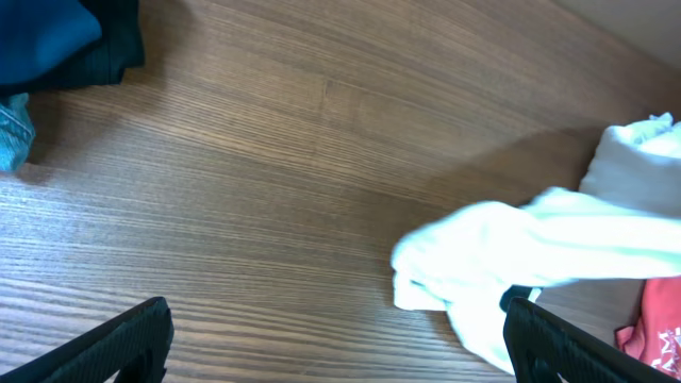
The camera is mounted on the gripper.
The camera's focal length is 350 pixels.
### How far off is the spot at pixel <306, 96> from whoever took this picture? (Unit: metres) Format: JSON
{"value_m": 0.33}

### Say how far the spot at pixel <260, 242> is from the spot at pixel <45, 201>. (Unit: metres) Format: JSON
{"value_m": 0.15}

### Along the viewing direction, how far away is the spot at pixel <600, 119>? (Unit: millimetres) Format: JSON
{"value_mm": 517}

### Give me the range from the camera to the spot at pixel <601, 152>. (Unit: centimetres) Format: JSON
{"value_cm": 46}

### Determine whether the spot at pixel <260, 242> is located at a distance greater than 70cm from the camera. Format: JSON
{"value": false}

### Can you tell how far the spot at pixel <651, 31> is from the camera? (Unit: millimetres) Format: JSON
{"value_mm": 580}

